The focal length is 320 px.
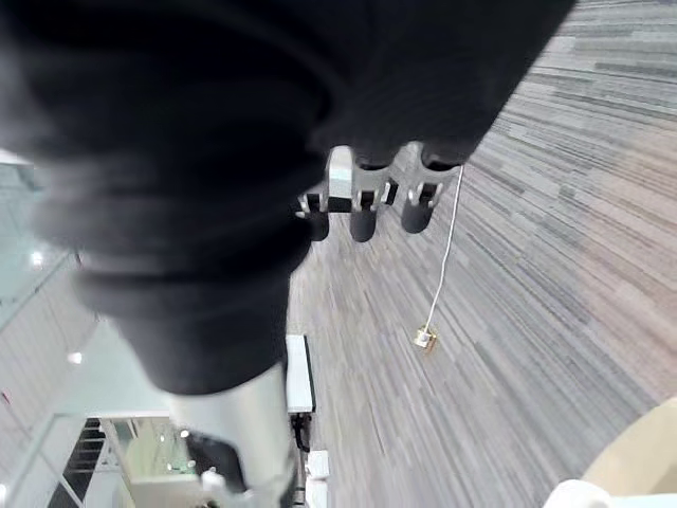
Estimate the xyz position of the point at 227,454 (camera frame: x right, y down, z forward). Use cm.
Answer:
(-2.1, 3.9, 6.6)

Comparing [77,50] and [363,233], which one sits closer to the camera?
[77,50]

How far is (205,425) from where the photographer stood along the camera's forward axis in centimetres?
6.2

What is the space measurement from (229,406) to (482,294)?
1.07m

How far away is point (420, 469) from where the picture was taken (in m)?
1.27

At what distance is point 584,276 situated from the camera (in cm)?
70.5

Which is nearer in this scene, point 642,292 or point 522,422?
point 642,292

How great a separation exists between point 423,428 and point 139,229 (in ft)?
4.75

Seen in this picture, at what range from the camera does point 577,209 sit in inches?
28.75

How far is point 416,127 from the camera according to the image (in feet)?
0.24

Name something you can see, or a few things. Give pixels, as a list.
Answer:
- plug [423,337]
- white cord [443,266]

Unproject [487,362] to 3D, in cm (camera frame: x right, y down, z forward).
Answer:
(47.9, 29.2, 96.6)

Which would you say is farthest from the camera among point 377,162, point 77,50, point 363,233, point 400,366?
point 400,366

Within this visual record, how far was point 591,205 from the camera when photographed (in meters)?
0.70

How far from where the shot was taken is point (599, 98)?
0.70 metres

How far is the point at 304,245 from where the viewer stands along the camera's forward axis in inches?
2.47

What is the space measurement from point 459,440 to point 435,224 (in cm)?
77.5

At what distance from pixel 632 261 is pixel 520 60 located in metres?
0.79
